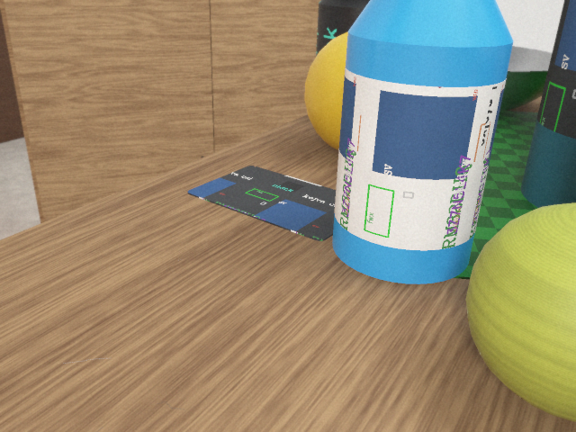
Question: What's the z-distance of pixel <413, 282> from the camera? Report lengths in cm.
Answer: 20.9 centimeters.

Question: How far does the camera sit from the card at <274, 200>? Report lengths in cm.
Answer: 27.8 centimeters.

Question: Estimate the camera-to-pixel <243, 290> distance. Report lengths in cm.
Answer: 20.3 centimeters.

